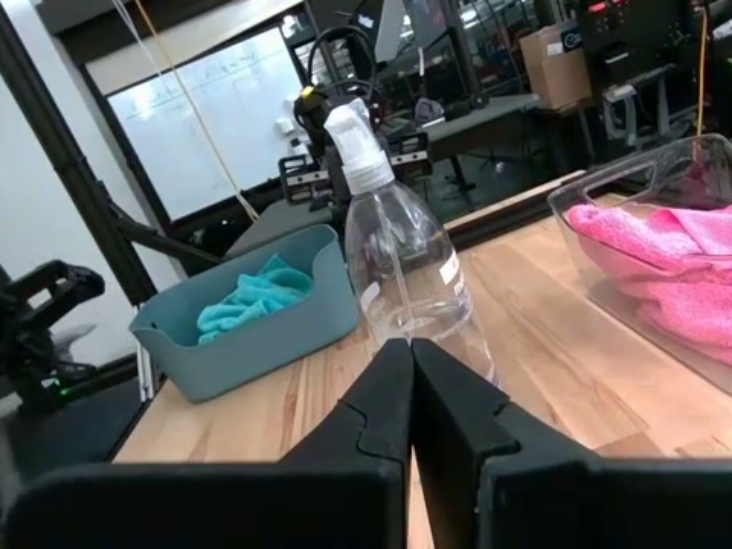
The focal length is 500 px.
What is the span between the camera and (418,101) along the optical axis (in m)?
1.547

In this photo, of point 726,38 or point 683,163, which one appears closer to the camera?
point 683,163

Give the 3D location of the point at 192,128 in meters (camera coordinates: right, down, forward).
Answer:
(-1.238, -1.042, 3.537)

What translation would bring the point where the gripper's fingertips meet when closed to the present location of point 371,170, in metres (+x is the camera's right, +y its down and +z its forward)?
(-0.007, -0.090, 0.227)

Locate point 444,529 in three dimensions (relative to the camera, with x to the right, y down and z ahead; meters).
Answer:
(0.012, 0.040, 0.078)

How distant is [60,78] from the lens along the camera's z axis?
10.948 ft

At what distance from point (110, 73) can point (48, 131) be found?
3385 millimetres

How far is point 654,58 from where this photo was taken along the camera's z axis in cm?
230.5

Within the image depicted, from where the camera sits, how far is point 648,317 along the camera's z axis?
39.9 cm

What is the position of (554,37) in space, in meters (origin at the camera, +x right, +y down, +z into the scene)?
(0.858, -1.081, 2.244)

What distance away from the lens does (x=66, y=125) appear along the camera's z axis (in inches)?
27.22

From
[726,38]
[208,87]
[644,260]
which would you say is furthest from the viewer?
[208,87]

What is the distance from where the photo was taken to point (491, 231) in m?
0.776

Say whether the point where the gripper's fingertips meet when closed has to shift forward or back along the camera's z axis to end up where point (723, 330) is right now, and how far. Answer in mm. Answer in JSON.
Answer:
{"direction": "forward", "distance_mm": 226}

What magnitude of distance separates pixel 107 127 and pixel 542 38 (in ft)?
9.671

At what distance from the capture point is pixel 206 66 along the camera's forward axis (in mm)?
3447

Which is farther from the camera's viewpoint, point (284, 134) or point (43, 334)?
point (284, 134)

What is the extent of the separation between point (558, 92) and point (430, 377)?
2.563 m

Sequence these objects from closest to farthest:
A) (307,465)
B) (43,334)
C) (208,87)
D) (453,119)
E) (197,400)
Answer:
(307,465) → (197,400) → (43,334) → (453,119) → (208,87)

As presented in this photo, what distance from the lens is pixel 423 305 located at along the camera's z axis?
13.56 inches

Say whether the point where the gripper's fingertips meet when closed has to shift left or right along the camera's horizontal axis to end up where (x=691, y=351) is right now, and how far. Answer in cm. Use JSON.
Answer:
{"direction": "right", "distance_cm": 22.8}

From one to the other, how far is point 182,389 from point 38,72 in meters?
0.480

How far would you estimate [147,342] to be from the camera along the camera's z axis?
1.859 ft

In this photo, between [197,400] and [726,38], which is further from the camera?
[726,38]

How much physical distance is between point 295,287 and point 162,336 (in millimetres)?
209

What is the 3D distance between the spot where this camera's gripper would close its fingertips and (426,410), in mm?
24

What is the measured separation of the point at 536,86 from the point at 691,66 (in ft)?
2.338
